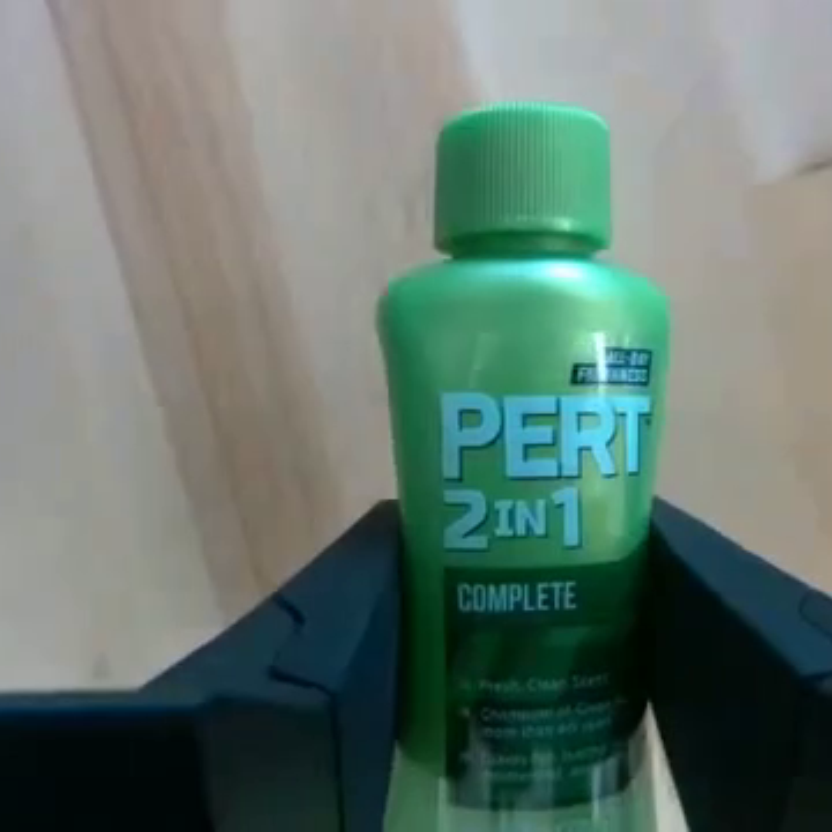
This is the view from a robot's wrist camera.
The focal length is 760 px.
which direction should the robot hand go, and how much, to face the green bottle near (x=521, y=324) straight on 0.4 cm to the left / 3.6 cm up.
How far away does the green bottle sit from the point where this was shot? ~8.2 cm.
